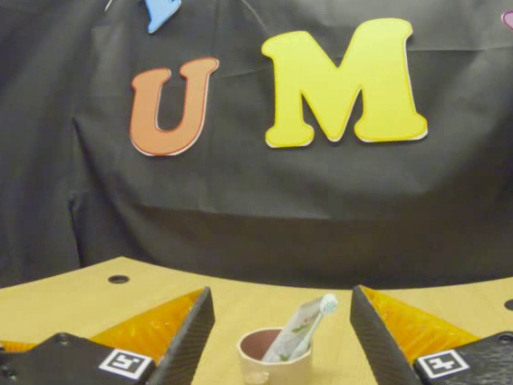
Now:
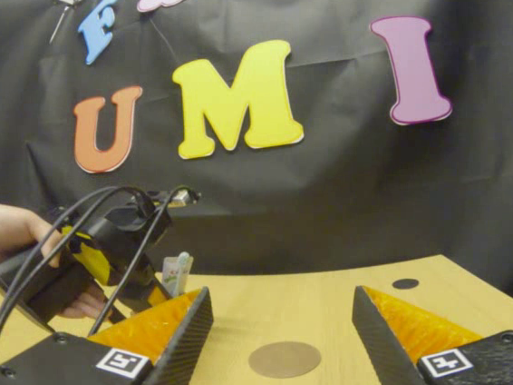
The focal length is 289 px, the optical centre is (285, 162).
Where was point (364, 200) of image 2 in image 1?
[485, 212]
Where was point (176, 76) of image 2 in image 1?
[266, 48]
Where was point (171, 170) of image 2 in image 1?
[253, 159]
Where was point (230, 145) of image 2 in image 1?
[335, 136]
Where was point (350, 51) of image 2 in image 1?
[476, 41]
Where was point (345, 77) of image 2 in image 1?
[474, 70]
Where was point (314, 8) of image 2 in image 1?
out of view
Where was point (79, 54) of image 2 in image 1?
[139, 22]
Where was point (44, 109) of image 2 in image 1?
[96, 81]
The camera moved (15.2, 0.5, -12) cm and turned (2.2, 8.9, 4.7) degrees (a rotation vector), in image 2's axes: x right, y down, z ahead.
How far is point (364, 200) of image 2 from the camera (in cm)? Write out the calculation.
Match in image 1: (485, 212)
Lens distortion: too large to triangulate
Depth ≈ 65.6 cm
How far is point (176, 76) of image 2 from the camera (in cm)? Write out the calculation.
Match in image 1: (266, 48)
Lens distortion: too large to triangulate
Depth ≈ 79.4 cm
